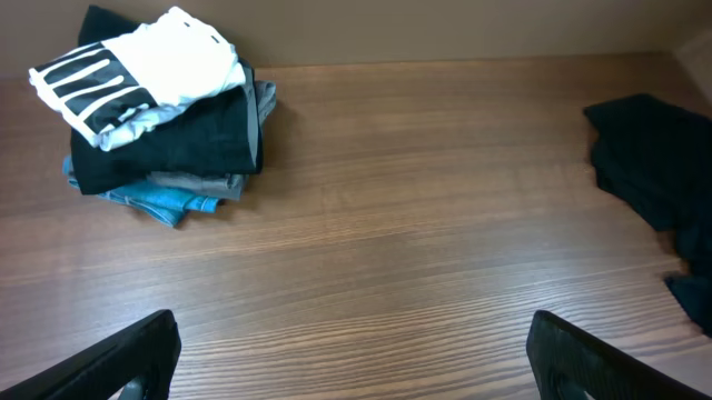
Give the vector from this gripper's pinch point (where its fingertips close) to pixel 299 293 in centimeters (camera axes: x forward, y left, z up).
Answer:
(44.6, 8.4, -10.5)

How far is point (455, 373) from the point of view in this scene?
0.522 metres

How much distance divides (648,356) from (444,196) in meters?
0.407

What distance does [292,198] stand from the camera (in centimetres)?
60.5

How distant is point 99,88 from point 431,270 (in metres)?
0.524

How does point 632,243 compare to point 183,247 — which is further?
point 632,243

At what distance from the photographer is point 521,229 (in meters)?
0.635

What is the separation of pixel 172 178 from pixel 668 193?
2.874ft

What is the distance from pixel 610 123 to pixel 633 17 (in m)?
0.238

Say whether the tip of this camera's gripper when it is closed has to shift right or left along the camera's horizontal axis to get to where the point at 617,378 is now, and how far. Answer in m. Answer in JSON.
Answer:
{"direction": "right", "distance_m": 0.048}

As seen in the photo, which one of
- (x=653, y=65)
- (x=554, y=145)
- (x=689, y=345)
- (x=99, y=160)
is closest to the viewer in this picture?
(x=99, y=160)

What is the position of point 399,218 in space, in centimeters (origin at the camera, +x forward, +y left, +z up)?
(61.4, -7.4, -2.9)

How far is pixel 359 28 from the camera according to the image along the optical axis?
664 mm

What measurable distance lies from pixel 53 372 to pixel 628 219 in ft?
2.732

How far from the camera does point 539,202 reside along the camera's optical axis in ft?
2.176

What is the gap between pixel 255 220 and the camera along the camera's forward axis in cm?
58.0

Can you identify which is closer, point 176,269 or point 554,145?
point 176,269

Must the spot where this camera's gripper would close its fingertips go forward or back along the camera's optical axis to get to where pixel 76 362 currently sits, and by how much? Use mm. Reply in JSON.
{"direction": "back", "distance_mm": 30}

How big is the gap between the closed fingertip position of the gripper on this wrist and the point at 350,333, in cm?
46.0

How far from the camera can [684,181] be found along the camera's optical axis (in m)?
0.706

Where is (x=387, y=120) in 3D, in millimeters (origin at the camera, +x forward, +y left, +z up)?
(698, -61, 156)

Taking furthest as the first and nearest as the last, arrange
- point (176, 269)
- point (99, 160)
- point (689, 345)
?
point (689, 345)
point (176, 269)
point (99, 160)

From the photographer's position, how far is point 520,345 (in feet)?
1.807

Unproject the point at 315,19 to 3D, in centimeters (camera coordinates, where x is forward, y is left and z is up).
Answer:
(62.8, 7.1, 31.8)

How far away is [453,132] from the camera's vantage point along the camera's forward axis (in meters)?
0.707

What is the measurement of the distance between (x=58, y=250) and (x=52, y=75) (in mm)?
251
